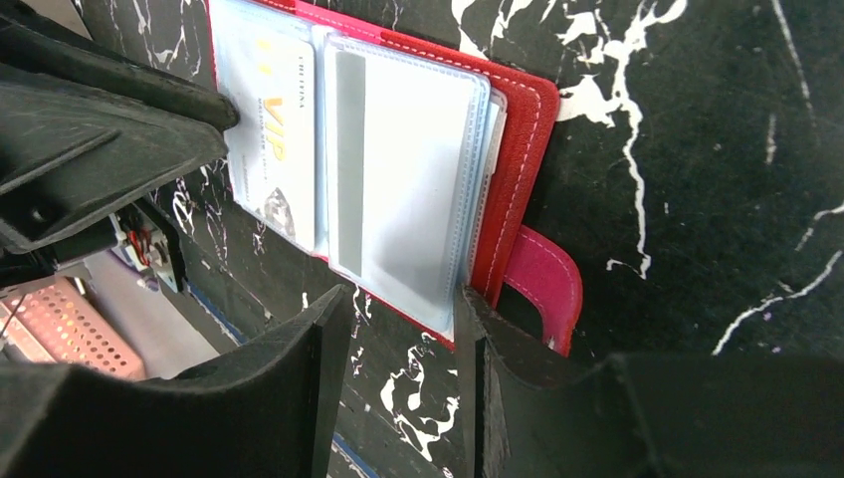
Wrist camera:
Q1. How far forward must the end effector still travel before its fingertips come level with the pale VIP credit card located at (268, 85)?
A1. 7.0 centimeters.

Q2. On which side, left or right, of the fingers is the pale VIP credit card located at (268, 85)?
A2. Left.

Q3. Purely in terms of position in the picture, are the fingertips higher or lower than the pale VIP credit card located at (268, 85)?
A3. Lower.

